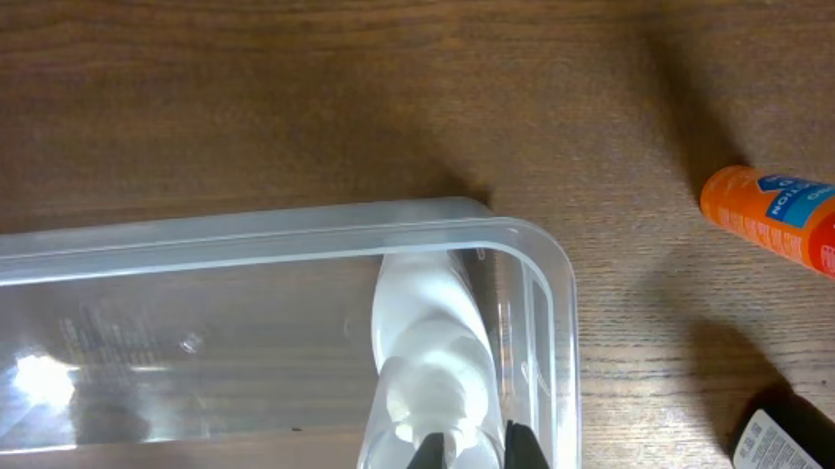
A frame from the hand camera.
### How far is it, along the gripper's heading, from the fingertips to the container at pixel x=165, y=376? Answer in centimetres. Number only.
13.5

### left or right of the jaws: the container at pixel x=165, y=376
left

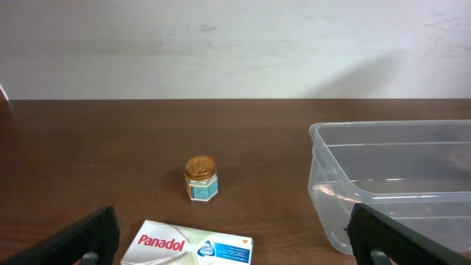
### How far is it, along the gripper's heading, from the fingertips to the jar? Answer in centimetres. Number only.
18.7

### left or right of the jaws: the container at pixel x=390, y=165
right

